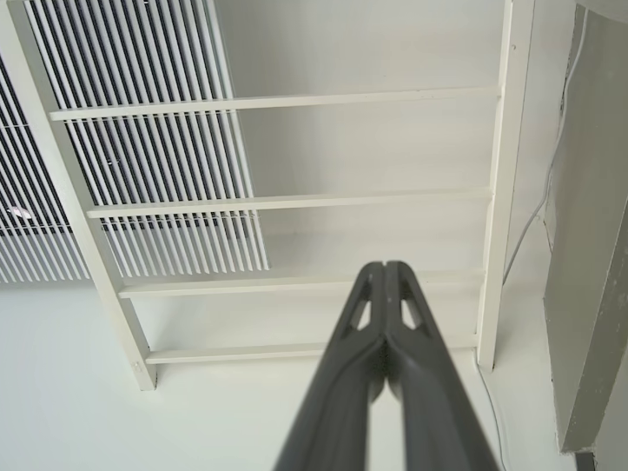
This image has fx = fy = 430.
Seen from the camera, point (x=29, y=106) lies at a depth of 79.8 centimetres.
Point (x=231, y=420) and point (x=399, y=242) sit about 58.4 centimetres from each other.
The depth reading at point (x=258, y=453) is 99.6 centimetres.
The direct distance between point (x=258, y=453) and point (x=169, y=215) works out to 57.1 centimetres.
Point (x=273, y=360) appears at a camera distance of 105.1 centimetres.
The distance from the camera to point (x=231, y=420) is 102.5 centimetres.
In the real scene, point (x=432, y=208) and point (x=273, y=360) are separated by 53.5 centimetres, point to point.
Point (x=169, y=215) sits 90.3 centimetres from the camera.
